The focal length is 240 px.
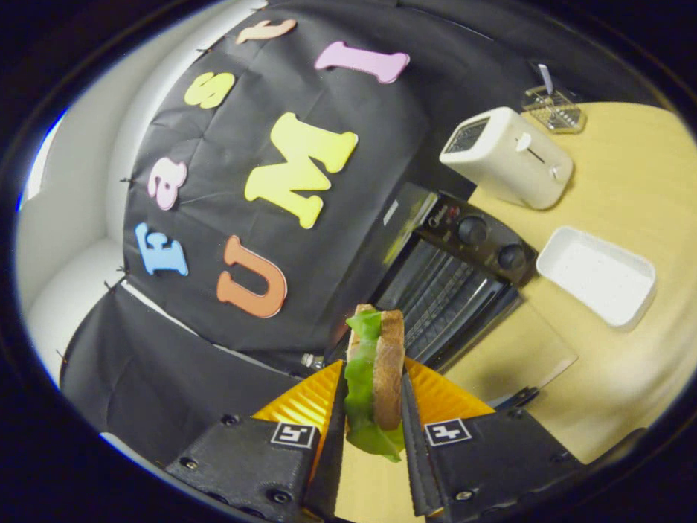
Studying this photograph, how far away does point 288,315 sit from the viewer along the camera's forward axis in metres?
0.912

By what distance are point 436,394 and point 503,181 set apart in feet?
1.158

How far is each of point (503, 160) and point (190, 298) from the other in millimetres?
1263

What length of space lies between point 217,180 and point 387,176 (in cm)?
59.6

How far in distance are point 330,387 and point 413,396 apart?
0.136 feet

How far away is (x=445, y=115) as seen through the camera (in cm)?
52.9

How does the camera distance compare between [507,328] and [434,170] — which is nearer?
[507,328]

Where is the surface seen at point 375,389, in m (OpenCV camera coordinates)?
(0.013, 0.073, 0.104)

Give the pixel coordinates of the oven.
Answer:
(453,278)

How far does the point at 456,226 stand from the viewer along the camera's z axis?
242 mm

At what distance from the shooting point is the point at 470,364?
0.317 metres

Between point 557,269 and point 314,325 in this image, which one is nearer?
point 557,269

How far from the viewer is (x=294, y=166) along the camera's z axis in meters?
0.690

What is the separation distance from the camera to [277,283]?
2.826ft

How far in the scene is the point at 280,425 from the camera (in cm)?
6.5

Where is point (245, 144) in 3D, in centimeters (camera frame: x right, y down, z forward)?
(-35.5, -44.8, 66.5)

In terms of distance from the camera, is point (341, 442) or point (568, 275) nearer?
point (341, 442)

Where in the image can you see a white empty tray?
(594, 274)

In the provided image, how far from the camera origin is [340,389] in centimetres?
10.5
